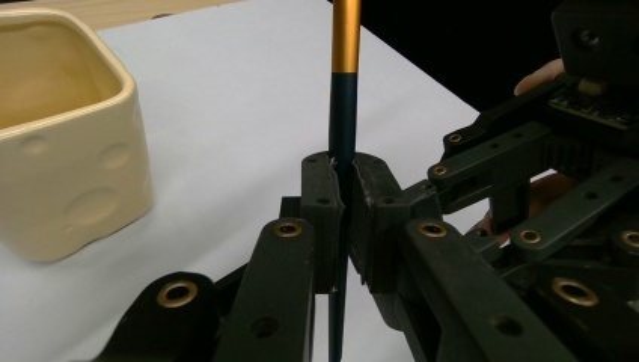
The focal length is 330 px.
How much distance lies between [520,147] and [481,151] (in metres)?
0.014

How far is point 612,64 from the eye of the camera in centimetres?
10.5

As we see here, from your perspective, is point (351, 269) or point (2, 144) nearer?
point (2, 144)

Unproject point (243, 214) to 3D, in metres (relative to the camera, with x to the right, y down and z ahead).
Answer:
(-0.059, 0.026, 0.255)

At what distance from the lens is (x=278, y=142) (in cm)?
31.1

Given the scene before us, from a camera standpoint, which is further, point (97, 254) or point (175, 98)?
point (175, 98)

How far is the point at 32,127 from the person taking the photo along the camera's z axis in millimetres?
127

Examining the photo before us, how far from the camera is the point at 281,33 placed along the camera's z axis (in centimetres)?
42.3

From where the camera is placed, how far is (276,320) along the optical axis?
0.164ft

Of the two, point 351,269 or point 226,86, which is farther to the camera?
point 226,86

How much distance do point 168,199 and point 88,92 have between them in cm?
8.6

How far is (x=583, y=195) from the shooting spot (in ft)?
0.316

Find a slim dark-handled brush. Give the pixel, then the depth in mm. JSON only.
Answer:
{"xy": [344, 113], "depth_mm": 87}

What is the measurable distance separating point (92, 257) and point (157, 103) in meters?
0.149

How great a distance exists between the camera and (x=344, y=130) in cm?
8.9

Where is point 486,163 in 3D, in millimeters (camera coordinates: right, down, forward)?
(67, -7, 131)

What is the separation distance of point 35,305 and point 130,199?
7.5cm

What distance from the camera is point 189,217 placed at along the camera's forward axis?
0.240 meters
